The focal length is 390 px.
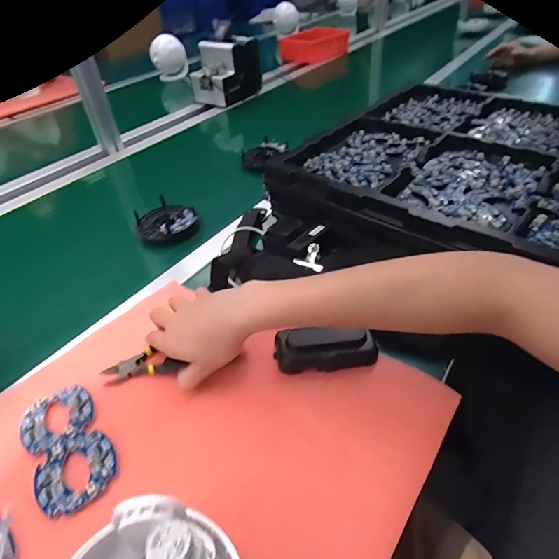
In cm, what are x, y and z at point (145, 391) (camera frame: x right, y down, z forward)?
(-13.6, 11.4, 39.6)

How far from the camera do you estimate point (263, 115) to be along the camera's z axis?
116.1 cm

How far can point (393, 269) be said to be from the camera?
31.9 cm

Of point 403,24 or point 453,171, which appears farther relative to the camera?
point 403,24

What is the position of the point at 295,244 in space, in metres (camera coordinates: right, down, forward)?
(0.021, -0.048, 0.525)

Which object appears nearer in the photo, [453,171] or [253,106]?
[453,171]

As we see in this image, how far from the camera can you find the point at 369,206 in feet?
1.669

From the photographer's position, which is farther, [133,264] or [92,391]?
[133,264]

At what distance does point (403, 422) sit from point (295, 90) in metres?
1.095

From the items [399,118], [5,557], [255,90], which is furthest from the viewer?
[255,90]

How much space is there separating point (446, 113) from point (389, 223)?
1.340ft

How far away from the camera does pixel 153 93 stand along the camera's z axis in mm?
1578

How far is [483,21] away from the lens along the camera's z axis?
181.7cm

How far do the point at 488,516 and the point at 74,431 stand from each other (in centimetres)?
49.4

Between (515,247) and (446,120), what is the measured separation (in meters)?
0.437

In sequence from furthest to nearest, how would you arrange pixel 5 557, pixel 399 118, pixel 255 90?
1. pixel 255 90
2. pixel 399 118
3. pixel 5 557

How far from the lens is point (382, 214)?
1.640ft

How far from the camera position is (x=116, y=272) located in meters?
1.060

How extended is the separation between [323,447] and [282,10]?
81.11 inches

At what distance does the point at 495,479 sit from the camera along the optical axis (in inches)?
18.89

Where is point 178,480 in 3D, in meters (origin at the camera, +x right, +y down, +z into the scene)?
(-0.090, 0.179, 0.348)

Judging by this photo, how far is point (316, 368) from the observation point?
410 millimetres

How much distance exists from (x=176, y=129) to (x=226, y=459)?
3.616 feet
